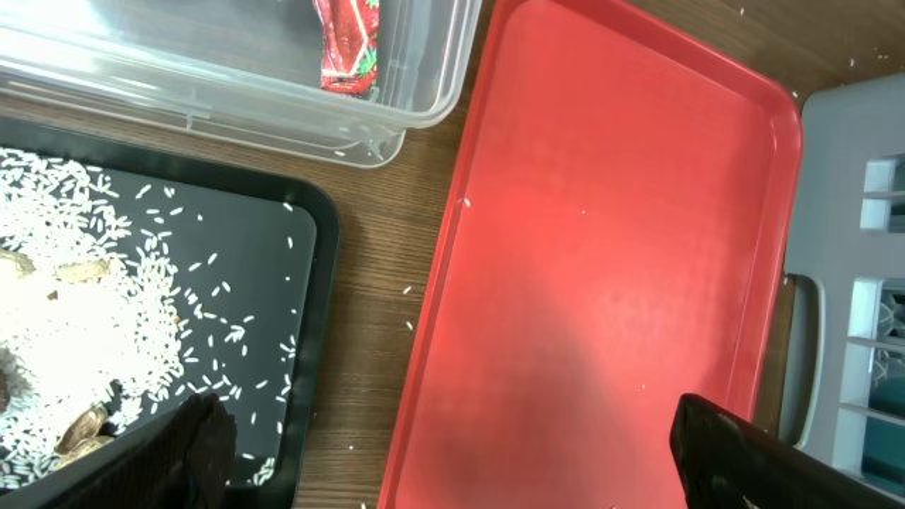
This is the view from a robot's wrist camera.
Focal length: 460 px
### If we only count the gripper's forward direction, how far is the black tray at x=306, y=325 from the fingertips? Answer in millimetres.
152 mm along the approach axis.

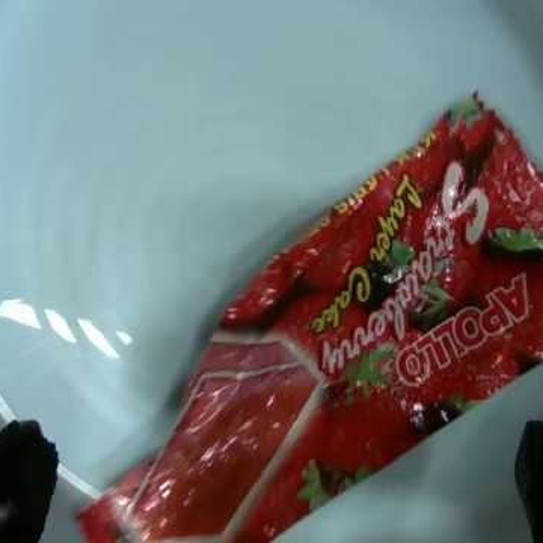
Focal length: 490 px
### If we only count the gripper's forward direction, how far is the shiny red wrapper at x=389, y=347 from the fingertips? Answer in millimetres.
24 mm along the approach axis.

